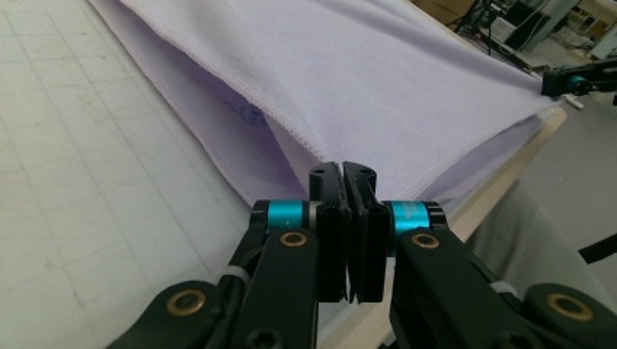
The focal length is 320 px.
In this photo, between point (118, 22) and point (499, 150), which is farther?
point (499, 150)

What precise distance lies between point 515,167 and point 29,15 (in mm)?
374

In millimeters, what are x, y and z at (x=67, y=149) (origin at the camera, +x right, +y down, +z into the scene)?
(-106, -11, 138)

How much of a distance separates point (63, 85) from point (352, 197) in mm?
164

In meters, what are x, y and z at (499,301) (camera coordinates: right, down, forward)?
(0.033, 0.022, 0.053)

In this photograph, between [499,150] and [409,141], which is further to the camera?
[499,150]

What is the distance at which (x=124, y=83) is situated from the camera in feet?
0.575

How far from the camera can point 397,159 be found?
192 millimetres

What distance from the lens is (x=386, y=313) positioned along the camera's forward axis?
133 mm

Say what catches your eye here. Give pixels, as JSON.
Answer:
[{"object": "lilac cloth", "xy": [408, 79]}]

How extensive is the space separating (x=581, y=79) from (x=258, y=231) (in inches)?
14.47

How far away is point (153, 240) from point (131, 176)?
3.4cm

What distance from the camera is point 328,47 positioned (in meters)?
0.270

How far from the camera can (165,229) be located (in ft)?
0.424

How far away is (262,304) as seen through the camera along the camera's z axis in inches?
2.07

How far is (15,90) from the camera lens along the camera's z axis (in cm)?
14.8

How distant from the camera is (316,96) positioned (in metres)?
0.213

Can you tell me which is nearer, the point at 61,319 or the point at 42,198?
the point at 61,319
